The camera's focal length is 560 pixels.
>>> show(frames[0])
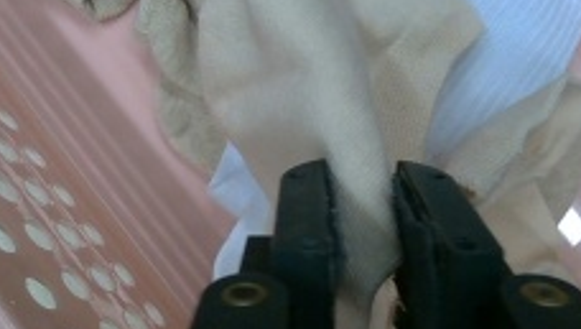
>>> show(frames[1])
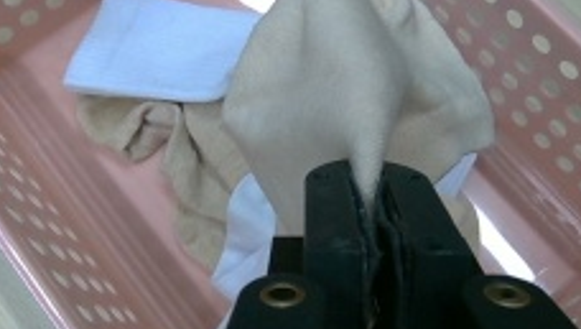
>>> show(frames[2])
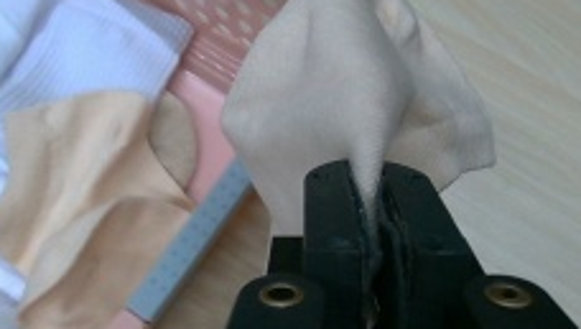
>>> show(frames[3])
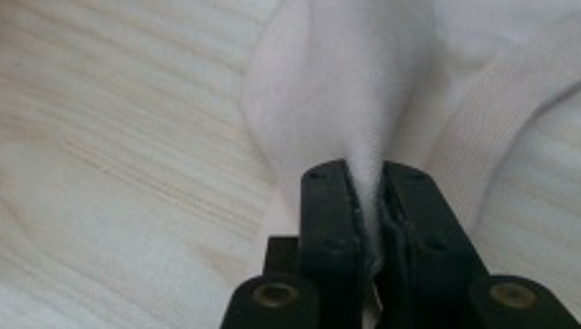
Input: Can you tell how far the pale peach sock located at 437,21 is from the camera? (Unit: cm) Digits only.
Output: 14.9
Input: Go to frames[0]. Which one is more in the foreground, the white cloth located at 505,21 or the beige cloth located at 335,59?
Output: beige cloth
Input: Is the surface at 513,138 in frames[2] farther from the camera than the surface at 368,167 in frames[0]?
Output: yes
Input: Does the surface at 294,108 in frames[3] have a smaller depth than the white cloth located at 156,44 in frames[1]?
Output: yes
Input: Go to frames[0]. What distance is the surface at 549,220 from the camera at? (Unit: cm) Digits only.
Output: 16.8
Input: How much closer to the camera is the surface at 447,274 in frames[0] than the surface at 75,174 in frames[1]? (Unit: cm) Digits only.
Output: 19.9
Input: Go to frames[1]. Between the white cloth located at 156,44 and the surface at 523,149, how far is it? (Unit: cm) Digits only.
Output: 19.0
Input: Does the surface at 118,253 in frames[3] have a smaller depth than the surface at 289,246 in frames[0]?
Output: no
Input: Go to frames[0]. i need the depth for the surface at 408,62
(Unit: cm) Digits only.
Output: 14.6
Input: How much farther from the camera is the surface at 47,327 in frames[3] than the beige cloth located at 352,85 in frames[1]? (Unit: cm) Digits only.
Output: 4.2
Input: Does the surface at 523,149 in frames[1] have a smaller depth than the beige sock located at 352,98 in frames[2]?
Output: no
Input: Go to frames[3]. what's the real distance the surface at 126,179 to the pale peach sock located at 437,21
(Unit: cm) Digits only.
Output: 9.8
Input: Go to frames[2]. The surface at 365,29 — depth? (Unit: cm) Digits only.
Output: 12.9
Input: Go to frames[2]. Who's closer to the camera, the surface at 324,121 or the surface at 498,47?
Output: surface at 324,121
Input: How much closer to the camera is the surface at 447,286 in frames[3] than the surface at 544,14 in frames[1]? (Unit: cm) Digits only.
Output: 13.5
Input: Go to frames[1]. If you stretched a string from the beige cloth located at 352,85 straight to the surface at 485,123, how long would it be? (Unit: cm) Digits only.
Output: 6.0
